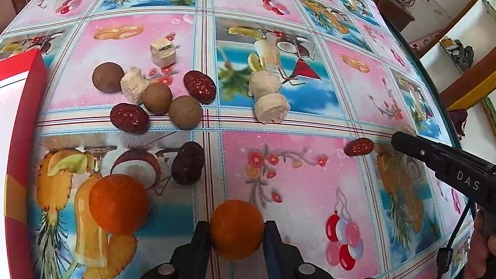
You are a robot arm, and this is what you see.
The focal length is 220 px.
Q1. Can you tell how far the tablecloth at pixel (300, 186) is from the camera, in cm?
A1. 15.4

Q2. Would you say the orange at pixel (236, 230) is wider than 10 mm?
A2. yes

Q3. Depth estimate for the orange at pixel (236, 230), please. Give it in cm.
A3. 10.4

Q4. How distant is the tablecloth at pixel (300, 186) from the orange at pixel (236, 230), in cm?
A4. 7.0

